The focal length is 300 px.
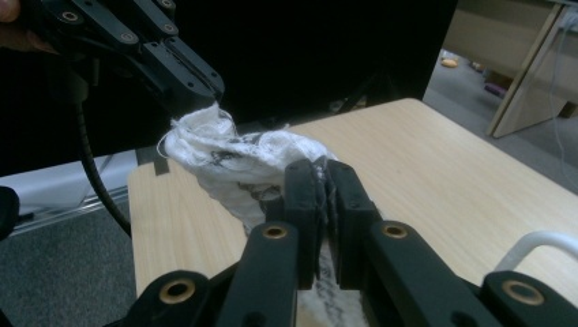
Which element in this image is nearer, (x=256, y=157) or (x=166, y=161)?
(x=256, y=157)

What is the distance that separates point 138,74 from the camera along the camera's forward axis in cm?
13.7

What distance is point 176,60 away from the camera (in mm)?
138

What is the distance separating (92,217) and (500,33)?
2014 mm

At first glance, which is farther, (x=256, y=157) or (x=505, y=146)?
(x=505, y=146)

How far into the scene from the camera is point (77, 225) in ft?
3.714

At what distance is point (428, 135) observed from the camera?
0.543m

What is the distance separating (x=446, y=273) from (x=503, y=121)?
1.835m

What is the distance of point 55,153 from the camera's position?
113.4 cm

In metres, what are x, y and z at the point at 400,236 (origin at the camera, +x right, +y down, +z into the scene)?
(0.025, 0.016, 0.066)

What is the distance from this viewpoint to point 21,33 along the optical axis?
0.515 ft

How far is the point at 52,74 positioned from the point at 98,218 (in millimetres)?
1162

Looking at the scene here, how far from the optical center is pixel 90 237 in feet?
3.580

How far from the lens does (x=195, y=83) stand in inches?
5.25

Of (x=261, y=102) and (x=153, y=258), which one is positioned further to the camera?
(x=261, y=102)

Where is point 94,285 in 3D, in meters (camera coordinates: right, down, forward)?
(-0.631, 0.398, 0.957)

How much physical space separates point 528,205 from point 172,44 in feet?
1.625

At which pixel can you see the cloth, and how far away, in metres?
[232, 160], 0.108 metres
